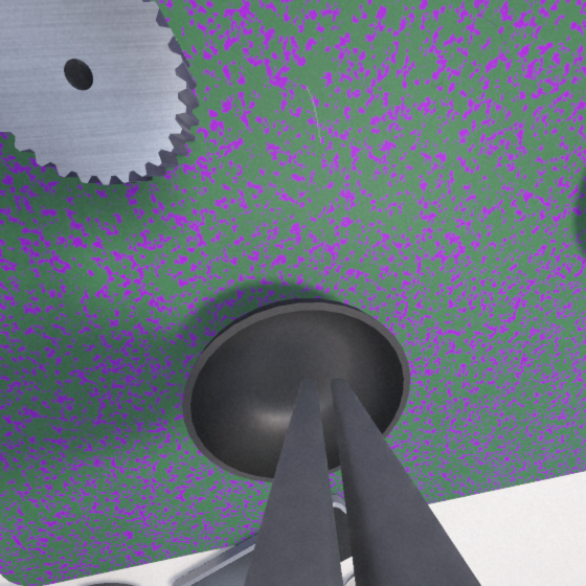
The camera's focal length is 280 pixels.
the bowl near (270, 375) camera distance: 5.5 in
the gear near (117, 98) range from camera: 2.9 in
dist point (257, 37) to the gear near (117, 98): 2.0 in
